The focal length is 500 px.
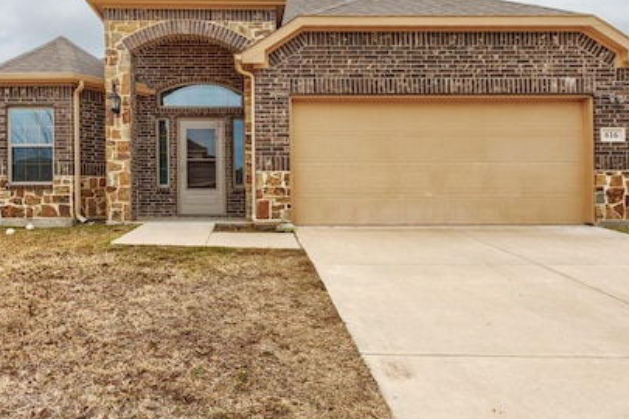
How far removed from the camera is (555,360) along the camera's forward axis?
3368 mm

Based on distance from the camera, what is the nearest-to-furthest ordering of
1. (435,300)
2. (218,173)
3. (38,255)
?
1. (435,300)
2. (38,255)
3. (218,173)

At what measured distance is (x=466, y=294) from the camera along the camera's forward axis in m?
4.87

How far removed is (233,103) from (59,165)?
393cm

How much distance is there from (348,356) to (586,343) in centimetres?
171

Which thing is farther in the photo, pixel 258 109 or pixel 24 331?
pixel 258 109

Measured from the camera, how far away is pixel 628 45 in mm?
9277

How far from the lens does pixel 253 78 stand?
8.98m

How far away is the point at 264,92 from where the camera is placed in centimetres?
897

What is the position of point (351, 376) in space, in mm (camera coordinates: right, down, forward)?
(209, 963, 3012)

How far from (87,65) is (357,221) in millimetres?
7081

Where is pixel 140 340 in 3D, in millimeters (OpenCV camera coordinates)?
(-1212, 904, 3474)

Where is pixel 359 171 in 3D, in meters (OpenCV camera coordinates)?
(0.81, -0.72, 9.30)

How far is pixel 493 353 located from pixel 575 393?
608 millimetres

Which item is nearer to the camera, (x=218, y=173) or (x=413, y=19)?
(x=413, y=19)

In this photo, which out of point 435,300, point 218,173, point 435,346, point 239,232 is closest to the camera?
point 435,346

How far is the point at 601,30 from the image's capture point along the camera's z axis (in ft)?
30.4

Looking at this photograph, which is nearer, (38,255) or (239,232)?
(38,255)

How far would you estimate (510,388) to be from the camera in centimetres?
295

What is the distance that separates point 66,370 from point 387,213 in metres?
7.08

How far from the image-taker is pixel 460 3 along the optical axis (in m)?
9.74

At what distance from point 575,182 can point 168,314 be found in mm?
8365

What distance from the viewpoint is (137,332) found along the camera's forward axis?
362 centimetres
